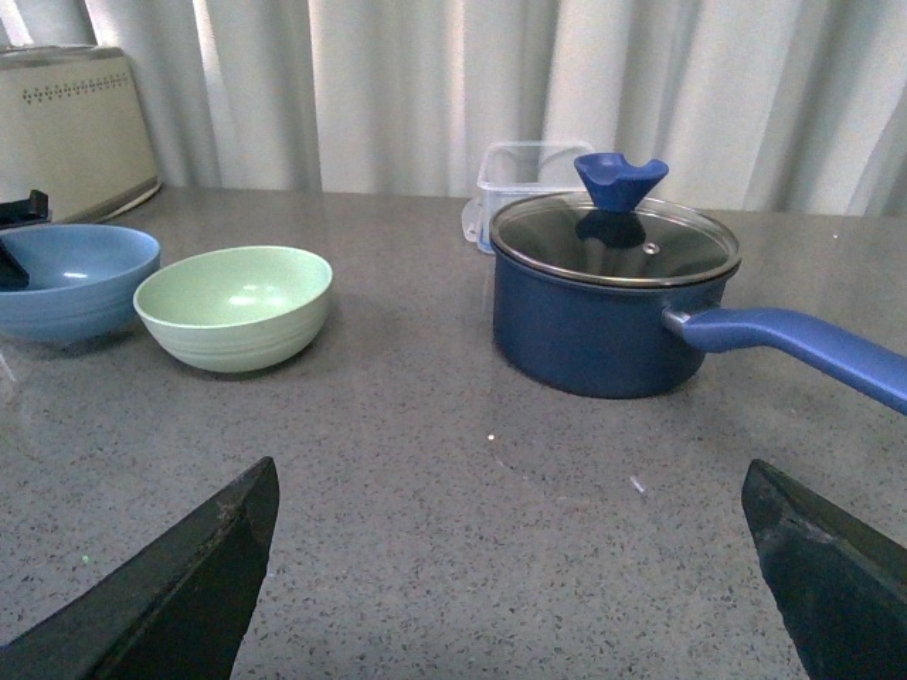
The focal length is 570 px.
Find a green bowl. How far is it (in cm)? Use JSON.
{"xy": [234, 310], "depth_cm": 46.1}
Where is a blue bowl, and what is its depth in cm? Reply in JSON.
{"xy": [87, 269], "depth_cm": 47.7}
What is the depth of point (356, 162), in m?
0.770
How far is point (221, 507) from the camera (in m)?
0.083
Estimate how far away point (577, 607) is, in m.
0.250
